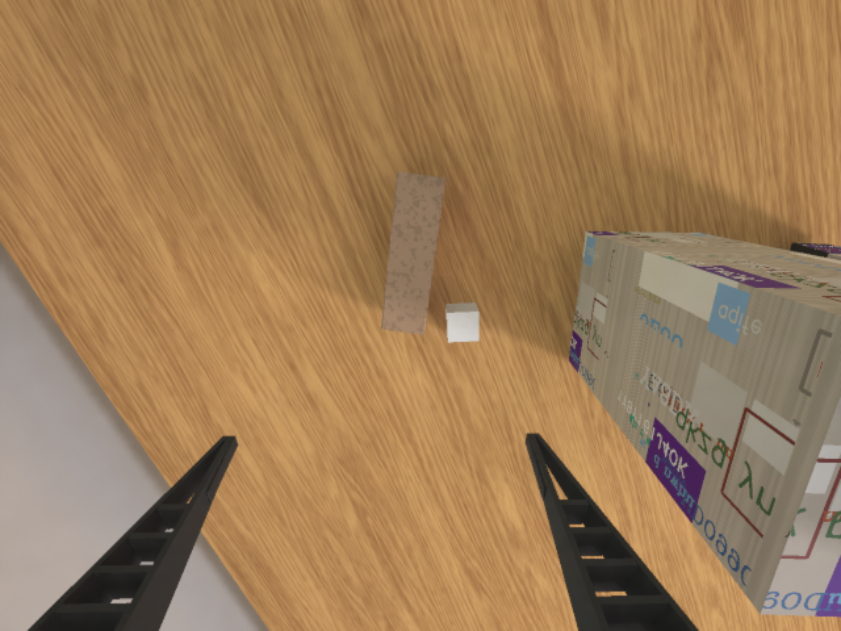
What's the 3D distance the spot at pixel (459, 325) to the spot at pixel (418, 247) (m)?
0.065 metres
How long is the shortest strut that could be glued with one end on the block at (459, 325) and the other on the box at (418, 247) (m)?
0.014 metres
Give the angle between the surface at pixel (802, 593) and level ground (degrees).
0°
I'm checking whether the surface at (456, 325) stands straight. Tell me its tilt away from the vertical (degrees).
90°
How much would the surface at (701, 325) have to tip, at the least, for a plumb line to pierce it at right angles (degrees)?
90°
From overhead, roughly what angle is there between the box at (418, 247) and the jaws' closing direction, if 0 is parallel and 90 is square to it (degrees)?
83°
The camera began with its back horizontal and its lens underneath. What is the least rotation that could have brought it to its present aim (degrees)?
18°
